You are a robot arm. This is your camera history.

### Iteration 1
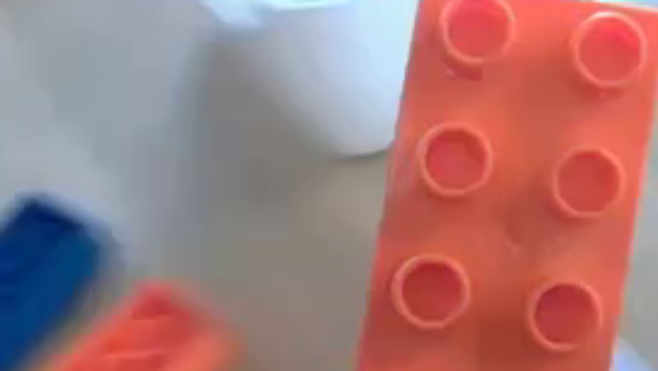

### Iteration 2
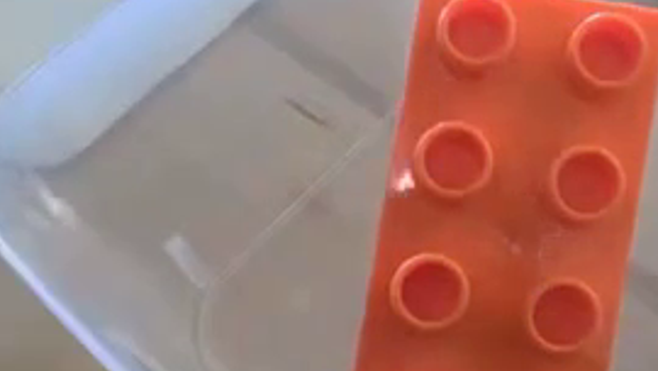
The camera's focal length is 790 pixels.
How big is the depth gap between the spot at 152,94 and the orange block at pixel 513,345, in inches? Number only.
6.4

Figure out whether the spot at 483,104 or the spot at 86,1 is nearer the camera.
spot at 483,104

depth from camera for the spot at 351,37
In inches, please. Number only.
10.0

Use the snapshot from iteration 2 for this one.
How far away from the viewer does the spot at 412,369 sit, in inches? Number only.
3.8

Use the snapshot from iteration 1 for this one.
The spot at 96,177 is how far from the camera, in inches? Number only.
12.9

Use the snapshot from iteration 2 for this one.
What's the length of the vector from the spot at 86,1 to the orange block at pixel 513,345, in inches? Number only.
6.6

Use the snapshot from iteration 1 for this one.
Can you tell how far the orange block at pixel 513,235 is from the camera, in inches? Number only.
3.9

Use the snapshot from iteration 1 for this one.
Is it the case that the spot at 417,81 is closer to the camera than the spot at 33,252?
Yes

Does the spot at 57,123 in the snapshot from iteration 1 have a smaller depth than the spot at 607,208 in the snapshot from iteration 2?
No

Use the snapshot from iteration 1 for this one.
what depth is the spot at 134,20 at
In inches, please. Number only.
14.9

